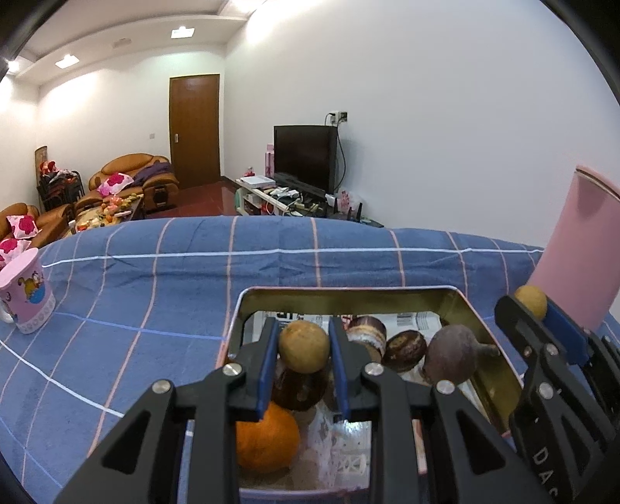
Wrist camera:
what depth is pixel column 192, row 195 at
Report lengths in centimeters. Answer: Approx. 333.3 cm
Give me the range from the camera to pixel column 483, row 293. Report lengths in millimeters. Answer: Approx. 235 mm
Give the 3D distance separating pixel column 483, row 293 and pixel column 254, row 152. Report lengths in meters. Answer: Approx. 2.928 m
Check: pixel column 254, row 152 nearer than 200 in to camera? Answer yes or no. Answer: Yes
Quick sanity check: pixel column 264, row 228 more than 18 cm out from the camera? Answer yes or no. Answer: Yes
